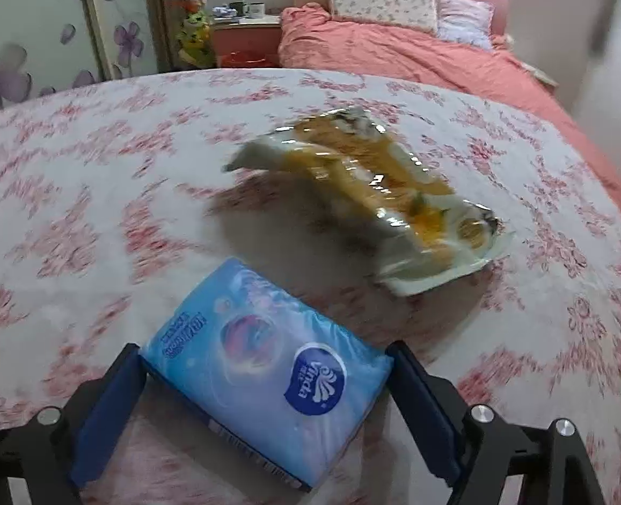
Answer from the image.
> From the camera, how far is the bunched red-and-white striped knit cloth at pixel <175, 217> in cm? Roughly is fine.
Not in view
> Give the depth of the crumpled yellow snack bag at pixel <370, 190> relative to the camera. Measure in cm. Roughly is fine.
13
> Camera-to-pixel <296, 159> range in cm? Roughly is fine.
14
